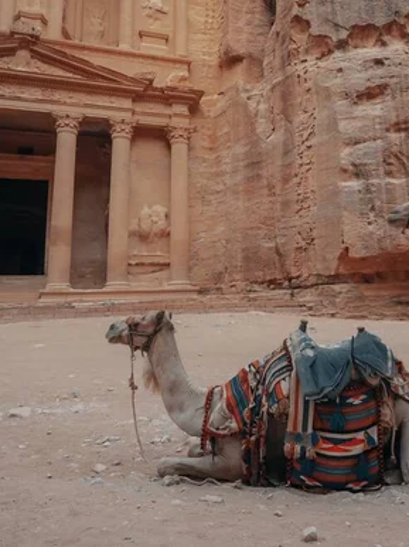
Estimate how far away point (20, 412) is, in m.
4.490
